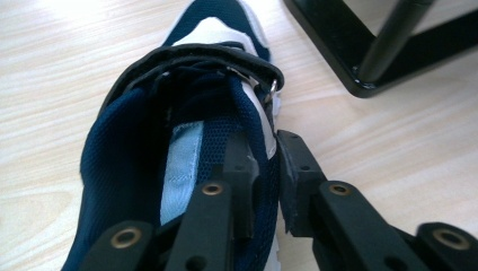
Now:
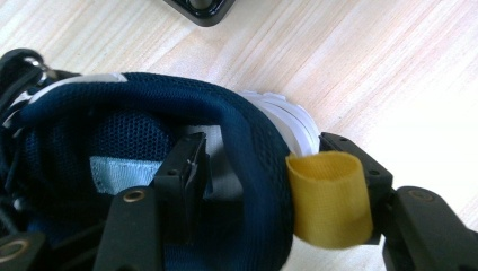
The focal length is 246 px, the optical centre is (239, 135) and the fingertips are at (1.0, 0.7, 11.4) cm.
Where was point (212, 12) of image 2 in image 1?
[365, 86]
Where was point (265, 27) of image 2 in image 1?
[408, 119]
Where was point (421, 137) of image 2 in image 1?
out of view
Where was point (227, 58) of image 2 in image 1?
[364, 126]
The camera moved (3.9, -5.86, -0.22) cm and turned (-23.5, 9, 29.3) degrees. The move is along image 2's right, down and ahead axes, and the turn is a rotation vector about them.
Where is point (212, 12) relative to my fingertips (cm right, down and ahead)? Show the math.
Match in image 1: (365, 86)
Lens distortion: small
With the camera's turn undone = (365, 86) rotated by (23.5, -9, -29.3) degrees = (270, -85)
Disparity in y = -85 - 12 = -97 px
Pixels from centre = -85 - 135 = -220 px
Depth = (focal length * move down - pixels from centre * move ahead) / disparity = (246 * (-5.86) - (-220) * (-0.22)) / (-97) = (-1441.56 - 48.4) / (-97) = -1489.96 / (-97) = 15.4 cm
Right of the camera = (x - centre x) * depth / focal length = (212 - 239) * 15.4 / 246 = -1.7 cm
Down from the camera = (y - centre y) * depth / focal length = (12 - 135) * 15.4 / 246 = -7.7 cm
From the fingertips = (right, down, depth) - fingertips = (-1.7, -7.7, 15.4) - (1.0, 0.7, 11.4) = (-2.7, -8.4, 4.0) cm
Would closing now pinch that exact spot? no
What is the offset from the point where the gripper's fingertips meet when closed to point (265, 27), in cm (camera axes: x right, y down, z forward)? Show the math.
Match in image 1: (408, 119)
Lens distortion: small
With the camera's turn undone = (408, 119) rotated by (23.5, -9, -29.3) degrees = (325, -65)
Disparity in y = -65 - 27 = -92 px
Pixels from centre = -65 - 135 = -200 px
Depth = (focal length * move down - pixels from centre * move ahead) / disparity = (246 * (-5.86) - (-200) * (-0.22)) / (-92) = (-1441.56 - 44) / (-92) = -1485.56 / (-92) = 16.1 cm
Right of the camera = (x - centre x) * depth / focal length = (265 - 239) * 16.1 / 246 = 1.7 cm
Down from the camera = (y - centre y) * depth / focal length = (27 - 135) * 16.1 / 246 = -7.1 cm
From the fingertips = (right, down, depth) - fingertips = (1.7, -7.1, 16.1) - (1.0, 0.7, 11.4) = (0.7, -7.8, 4.7) cm
Would closing now pinch that exact spot? no
